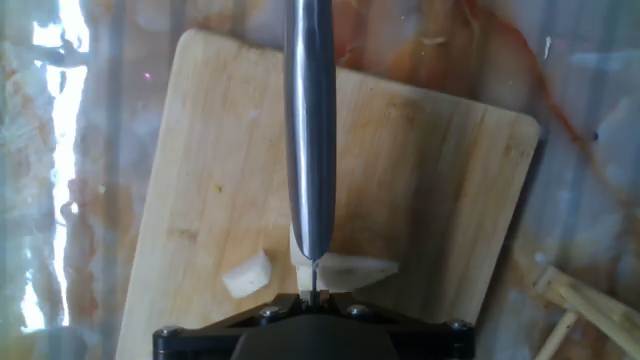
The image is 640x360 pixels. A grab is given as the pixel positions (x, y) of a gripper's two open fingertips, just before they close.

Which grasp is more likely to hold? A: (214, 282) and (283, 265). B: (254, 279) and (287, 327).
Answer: A

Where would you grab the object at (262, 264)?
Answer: [[233, 249], [269, 297]]

